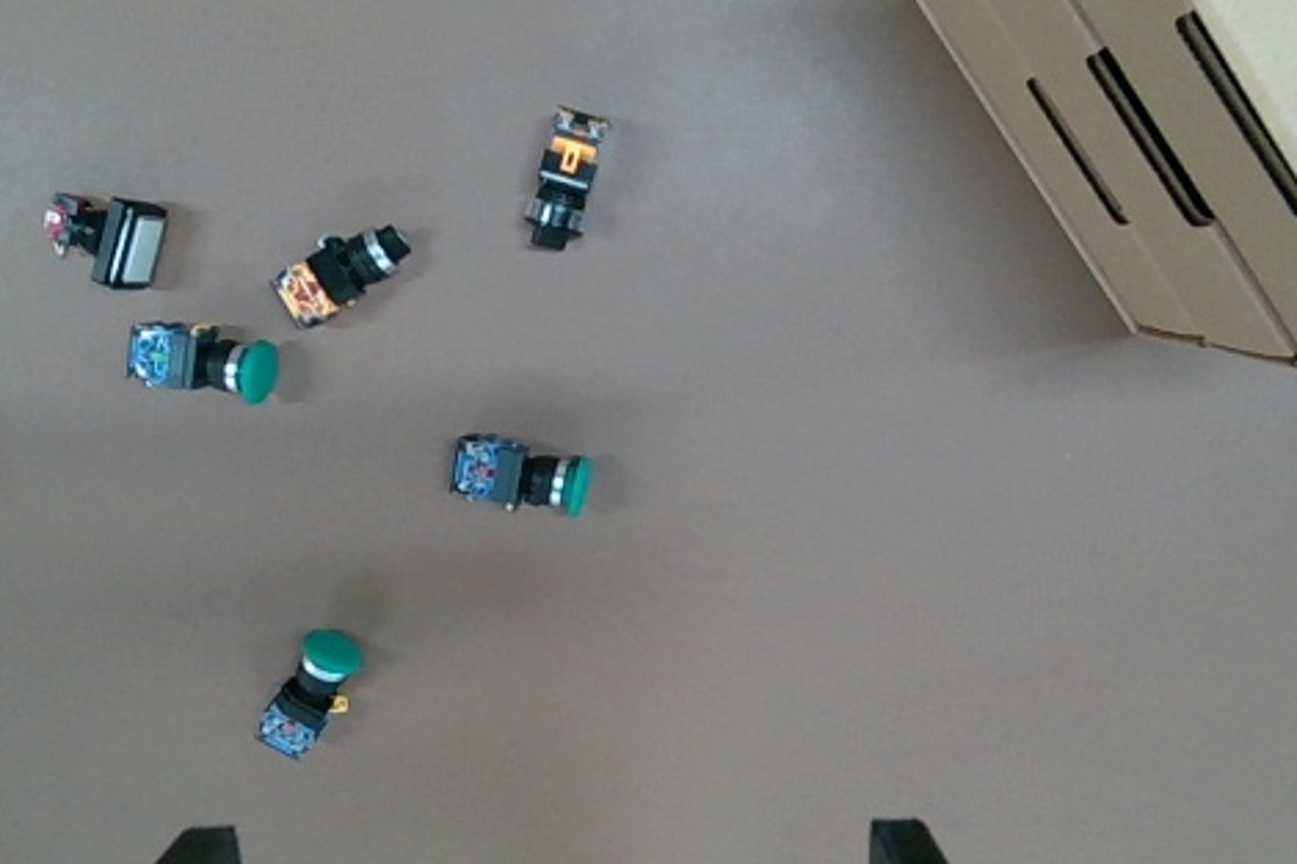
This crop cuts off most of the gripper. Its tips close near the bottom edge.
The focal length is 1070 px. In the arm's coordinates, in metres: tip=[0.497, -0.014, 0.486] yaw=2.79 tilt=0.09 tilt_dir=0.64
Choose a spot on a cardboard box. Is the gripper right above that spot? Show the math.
Cardboard box: pixel (1223, 20)
Spot straight below the gripper: (640, 398)
Offset right in the picture ~ 0.206 m
Offset up in the picture ~ 0.165 m
Picture right, in the arm's axes = (cos(yaw), sin(yaw)) = (cos(2.79), sin(2.79)) = (-0.939, 0.344)
Picture up, in the arm's axes = (-sin(yaw), cos(yaw)) = (-0.344, -0.939)
Move = offset right * picture right + offset up * picture up = 0.206 * (-0.939, 0.344) + 0.165 * (-0.344, -0.939) = (-0.250, -0.084) m
New position = tip + move = (0.497, -0.014) + (-0.250, -0.084) = (0.247, -0.098) m
Distance to move = sqrt((-0.250)**2 + (-0.084)**2) = 0.264 m
Lined up (within 0.02 m)? 0.264 >= 0.02, so no
